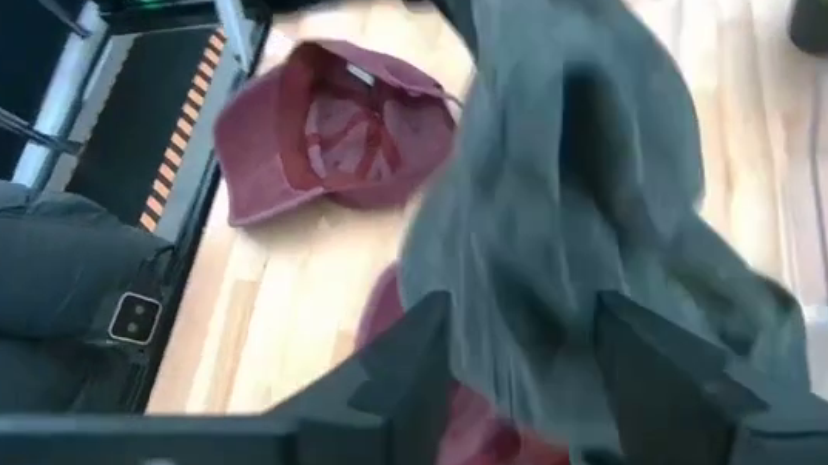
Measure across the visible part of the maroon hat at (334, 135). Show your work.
Real span ≈ 17.0 cm
Endpoints: (322, 41), (343, 203)
Apparent span = √((343 − 322)² + (203 − 41)²) = 163 px
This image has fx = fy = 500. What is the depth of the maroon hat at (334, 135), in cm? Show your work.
Depth = focal length × real span / apparent span = 500 × 17.0 / 163 = 52.1 cm
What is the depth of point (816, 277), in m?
0.378
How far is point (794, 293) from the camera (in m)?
0.379
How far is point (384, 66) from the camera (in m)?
0.506
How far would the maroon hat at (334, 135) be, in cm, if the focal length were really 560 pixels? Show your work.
Depth = focal length × real span / apparent span = 560 × 17.0 / 163 = 58.4 cm
